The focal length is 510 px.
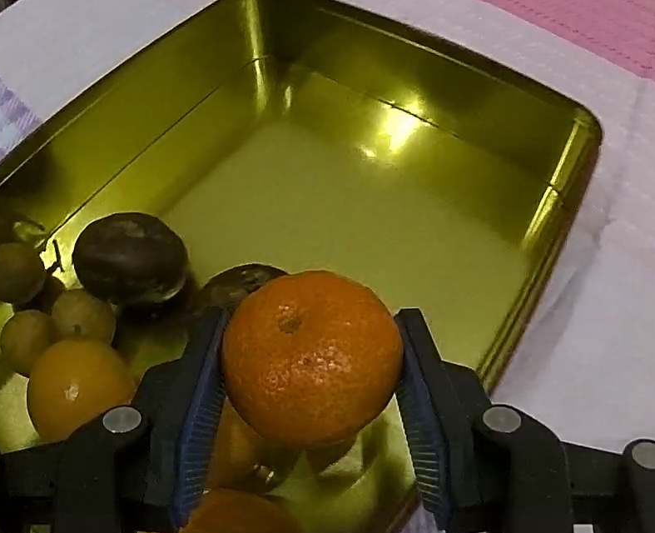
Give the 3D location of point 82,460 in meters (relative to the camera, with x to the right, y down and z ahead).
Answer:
(-0.037, 0.031, 0.069)

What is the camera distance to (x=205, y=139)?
0.735 ft

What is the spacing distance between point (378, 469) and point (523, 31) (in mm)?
254

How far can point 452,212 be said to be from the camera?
20.2 centimetres

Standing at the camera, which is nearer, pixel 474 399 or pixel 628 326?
pixel 474 399

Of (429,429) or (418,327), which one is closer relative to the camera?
(429,429)

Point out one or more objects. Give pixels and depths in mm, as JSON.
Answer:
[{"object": "gold metal tray", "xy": [396, 93], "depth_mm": 221}, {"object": "tangerine", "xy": [313, 356], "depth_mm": 99}]

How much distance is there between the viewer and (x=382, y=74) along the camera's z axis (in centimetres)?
21.6

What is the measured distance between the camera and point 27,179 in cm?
17.2

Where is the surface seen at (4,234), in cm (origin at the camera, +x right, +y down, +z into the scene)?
(-12.8, -0.9, 17.5)

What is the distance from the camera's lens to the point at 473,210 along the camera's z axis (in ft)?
0.66

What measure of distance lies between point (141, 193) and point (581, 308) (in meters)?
0.19

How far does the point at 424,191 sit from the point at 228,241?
8.2 centimetres

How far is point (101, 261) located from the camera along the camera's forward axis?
0.522 feet

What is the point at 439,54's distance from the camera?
0.622 ft

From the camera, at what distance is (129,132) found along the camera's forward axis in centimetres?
20.6

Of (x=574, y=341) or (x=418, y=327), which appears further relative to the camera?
(x=574, y=341)

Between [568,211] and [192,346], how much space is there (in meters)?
0.12
